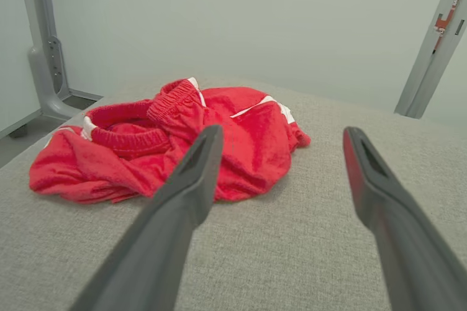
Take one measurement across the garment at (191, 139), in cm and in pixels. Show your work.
Real span ~ 25.4 cm
Opposite edges: (48, 142), (310, 138)
Span in pixels = sqrt((310 - 48)**2 + (142 - 138)**2) = 262 px
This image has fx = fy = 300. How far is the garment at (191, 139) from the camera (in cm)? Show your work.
Depth = focal length * real span / span in pixels = 300 * 25.4 / 262 = 29.1 cm
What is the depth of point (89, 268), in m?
0.200
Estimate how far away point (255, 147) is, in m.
0.287
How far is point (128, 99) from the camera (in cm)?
40.5
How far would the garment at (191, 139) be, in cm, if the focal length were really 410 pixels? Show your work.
Depth = focal length * real span / span in pixels = 410 * 25.4 / 262 = 39.7 cm
